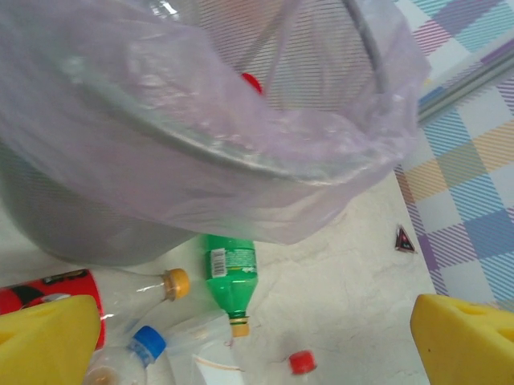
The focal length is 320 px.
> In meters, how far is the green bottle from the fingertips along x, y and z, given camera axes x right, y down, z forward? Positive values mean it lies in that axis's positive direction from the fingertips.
(-0.025, 0.035, 0.262)
